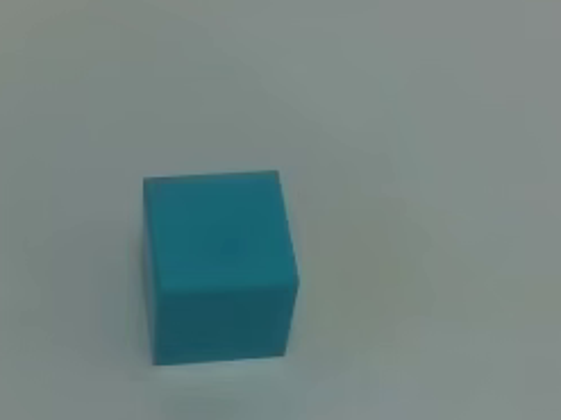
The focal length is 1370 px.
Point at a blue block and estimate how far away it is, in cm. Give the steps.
Pixel: (221, 271)
Opposite edges: (216, 176), (227, 360)
Size in pixels = √((227 - 216)² + (360 - 176)²) = 184 px
True size ≈ 5.3 cm
Distance = focal length · true size / size in pixels = 1370 · 5.3 / 184 = 39.5 cm
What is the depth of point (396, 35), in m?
0.480
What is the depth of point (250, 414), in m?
0.393
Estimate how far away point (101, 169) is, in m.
0.438
